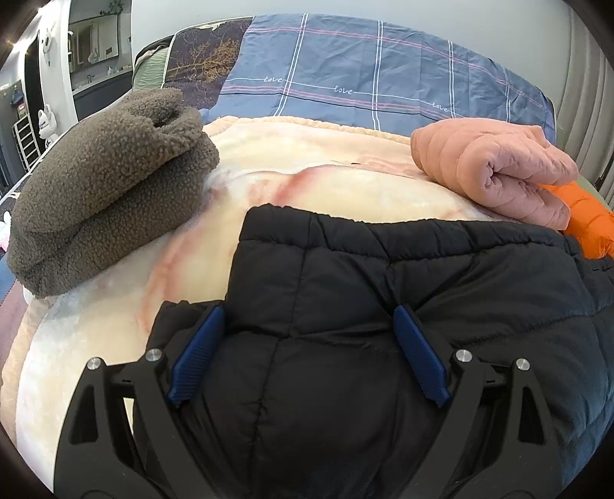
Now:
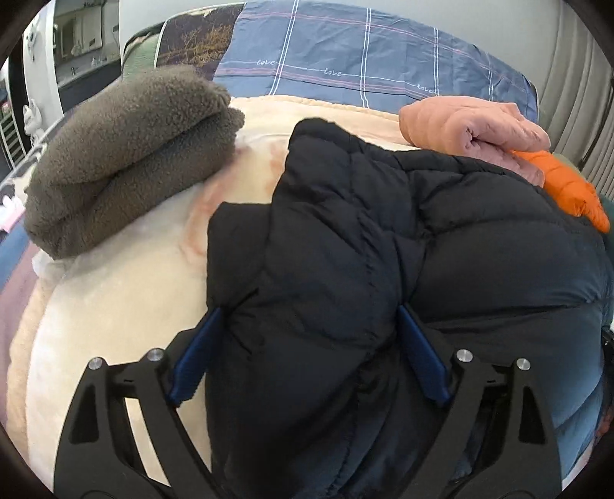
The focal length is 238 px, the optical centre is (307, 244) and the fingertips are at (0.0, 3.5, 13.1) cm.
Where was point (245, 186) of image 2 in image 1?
[208, 247]
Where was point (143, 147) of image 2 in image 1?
[98, 201]
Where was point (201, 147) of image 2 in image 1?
[163, 197]
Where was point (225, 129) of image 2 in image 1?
[190, 175]
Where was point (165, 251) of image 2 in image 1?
[123, 317]
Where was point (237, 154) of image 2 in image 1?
[213, 198]
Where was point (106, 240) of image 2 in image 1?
[82, 286]
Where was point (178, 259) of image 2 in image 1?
[132, 330]
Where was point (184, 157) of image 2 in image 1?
[145, 208]
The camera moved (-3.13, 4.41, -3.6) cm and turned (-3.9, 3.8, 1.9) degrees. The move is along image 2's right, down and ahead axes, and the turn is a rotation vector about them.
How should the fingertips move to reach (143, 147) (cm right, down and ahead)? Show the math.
In image 1: (98, 201)
Lens distortion: too large to triangulate
Depth ≈ 14.7 cm
Right of the camera ≈ -13.4 cm
Down from the camera ≈ -8.0 cm
From the fingertips = (right, down, depth) - fingertips = (-13.4, -8.0, 14.7) - (0.0, 3.5, 13.1) = (-13.4, -11.5, 1.6) cm
Would the fingertips close on that exact spot? no
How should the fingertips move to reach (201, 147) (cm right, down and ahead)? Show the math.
In image 1: (163, 197)
Lens distortion: too large to triangulate
Depth ≈ 19.0 cm
Right of the camera ≈ -9.7 cm
Down from the camera ≈ -8.9 cm
From the fingertips = (right, down, depth) - fingertips = (-9.7, -8.9, 19.0) - (0.0, 3.5, 13.1) = (-9.7, -12.4, 5.9) cm
Would the fingertips close on that exact spot? no
